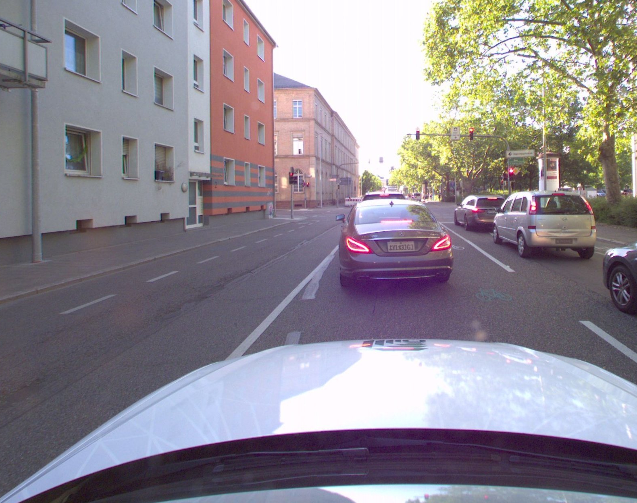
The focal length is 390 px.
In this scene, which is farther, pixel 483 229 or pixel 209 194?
pixel 209 194

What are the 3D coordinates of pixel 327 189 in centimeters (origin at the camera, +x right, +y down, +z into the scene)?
(140, -837, 5303)

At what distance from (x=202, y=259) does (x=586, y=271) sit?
8885 millimetres

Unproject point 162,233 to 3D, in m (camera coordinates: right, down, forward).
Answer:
(-5.65, -0.77, 15.98)

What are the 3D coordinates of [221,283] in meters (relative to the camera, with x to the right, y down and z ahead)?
(-1.68, 0.52, 7.73)

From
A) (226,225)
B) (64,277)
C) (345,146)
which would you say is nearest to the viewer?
(64,277)

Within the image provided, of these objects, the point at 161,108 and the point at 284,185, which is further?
the point at 284,185

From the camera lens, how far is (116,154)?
13.0 m

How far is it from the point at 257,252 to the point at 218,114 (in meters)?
10.9

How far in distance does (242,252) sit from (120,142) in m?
5.44

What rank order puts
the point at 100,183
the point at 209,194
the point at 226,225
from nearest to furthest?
the point at 100,183, the point at 209,194, the point at 226,225

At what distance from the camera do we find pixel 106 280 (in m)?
8.83

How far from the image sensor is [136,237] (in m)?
14.6

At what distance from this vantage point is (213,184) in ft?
63.4

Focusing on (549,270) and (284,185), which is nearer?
(549,270)

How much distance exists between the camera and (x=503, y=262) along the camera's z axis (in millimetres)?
8091

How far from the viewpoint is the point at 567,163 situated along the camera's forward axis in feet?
141

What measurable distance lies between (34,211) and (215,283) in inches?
218

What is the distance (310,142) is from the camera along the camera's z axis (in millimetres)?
44177

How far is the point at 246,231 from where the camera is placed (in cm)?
1778

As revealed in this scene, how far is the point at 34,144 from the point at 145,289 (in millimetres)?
5398

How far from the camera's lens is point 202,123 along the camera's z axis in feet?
60.1

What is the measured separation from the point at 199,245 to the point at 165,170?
14.1 ft
